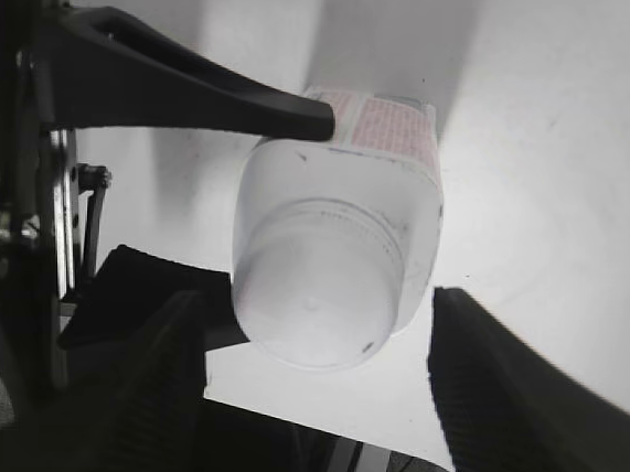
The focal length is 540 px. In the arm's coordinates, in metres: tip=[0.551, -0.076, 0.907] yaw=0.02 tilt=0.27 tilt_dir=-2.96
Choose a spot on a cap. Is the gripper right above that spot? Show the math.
Cap: pixel (316, 304)
Going straight down, the gripper lands at: (318, 329)
Gap right in the image ≈ -0.001 m
Gap up in the image ≈ 0.006 m
Image right, in the arm's axes = (cos(yaw), sin(yaw)) = (cos(0.02), sin(0.02)) = (1.000, 0.020)
Image up, in the arm's axes = (-sin(yaw), cos(yaw)) = (-0.020, 1.000)
Move = gap right · image right + gap up · image up = -0.001 · (1.000, 0.020) + 0.006 · (-0.020, 1.000) = (-0.001, 0.006) m
New position = tip + move = (0.551, -0.076) + (-0.001, 0.006) = (0.550, -0.070) m
Distance to move = √((-0.001)² + 0.006²) = 0.006 m
Lined up (within 0.02 m)? 0.006 < 0.02, so yes
